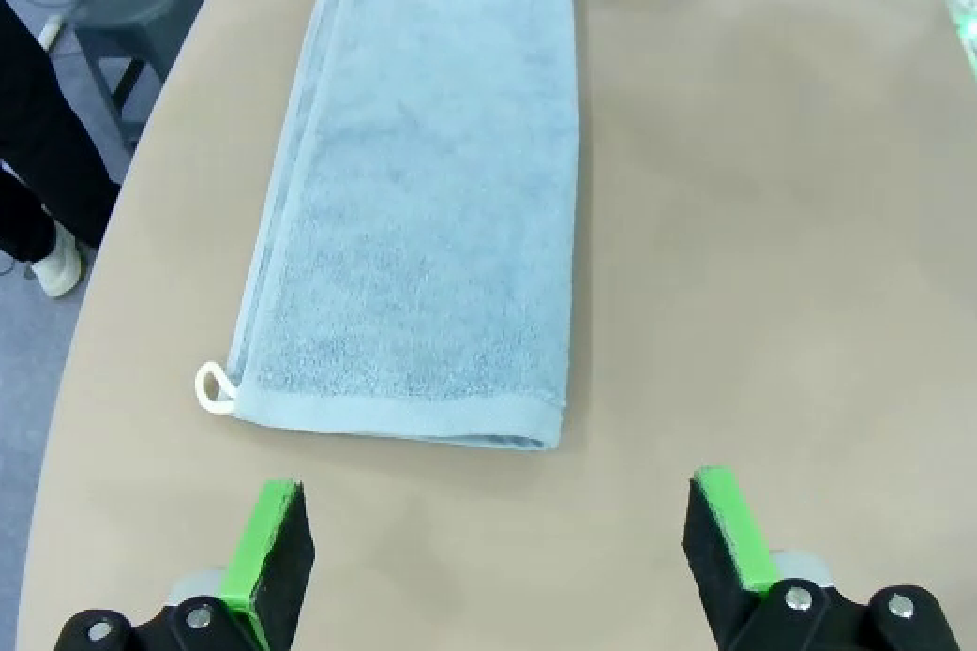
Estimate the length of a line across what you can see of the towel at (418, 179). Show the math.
Actual size ≈ 17.6 cm
Endpoints: (273, 166), (575, 193)
Size in the image = sqrt((575 - 273)^2 + (193 - 166)^2) = 303 px
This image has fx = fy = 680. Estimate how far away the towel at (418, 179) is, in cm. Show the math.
Depth = focal length * actual size / size in the image = 680 * 17.6 / 303 = 39.5 cm
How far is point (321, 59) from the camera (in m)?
0.412
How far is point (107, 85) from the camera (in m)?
1.296
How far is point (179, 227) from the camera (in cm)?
36.8
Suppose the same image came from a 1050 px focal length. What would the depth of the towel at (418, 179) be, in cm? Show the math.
Depth = focal length * actual size / size in the image = 1050 * 17.6 / 303 = 61.0 cm
